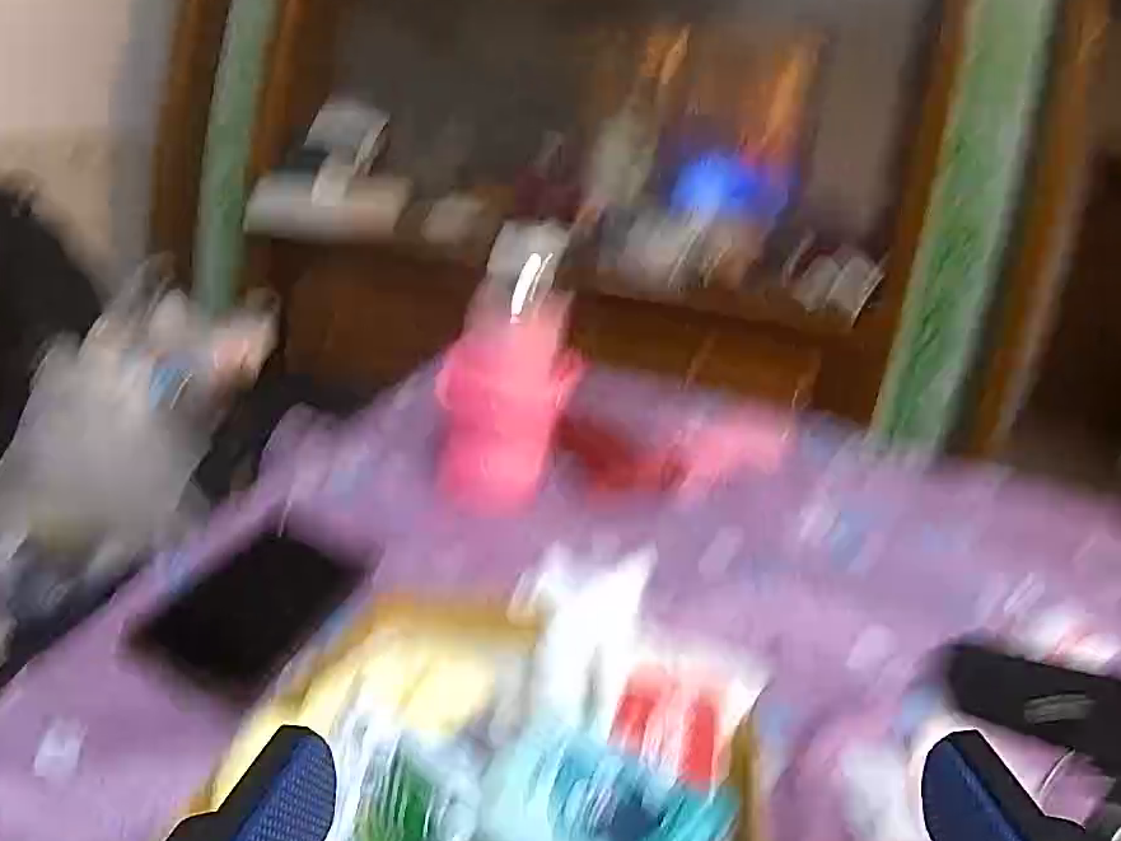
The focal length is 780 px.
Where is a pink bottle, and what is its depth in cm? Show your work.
Location: (507, 379)
Edge pixels: (444, 359), (566, 402)
Apparent size = sqrt((566 - 444)**2 + (402 - 359)**2) = 129 px
Real size ~ 9.5 cm
Depth = focal length * real size / apparent size = 780 * 9.5 / 129 = 57.4 cm
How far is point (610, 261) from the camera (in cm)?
152.4
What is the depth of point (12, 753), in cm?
25.2
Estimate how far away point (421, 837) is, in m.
0.285
